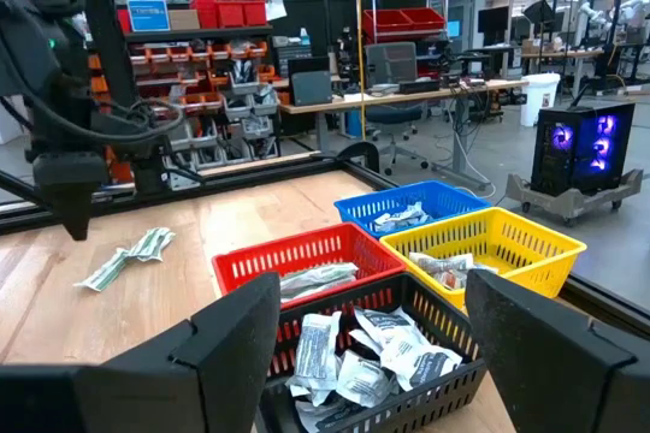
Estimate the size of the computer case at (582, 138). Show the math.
True size ≈ 50.2 cm
Edge pixels: (582, 107), (582, 193)
Apparent size = 193 - 107 = 86 px
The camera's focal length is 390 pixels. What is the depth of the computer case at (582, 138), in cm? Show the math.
Distance = focal length · true size / apparent size = 390 · 50.2 / 86 = 227.7 cm
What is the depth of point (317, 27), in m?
4.87
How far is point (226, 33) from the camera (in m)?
2.12
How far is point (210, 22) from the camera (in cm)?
210.1
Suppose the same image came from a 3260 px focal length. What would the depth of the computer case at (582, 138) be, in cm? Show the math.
Distance = focal length · true size / apparent size = 3260 · 50.2 / 86 = 1902.9 cm
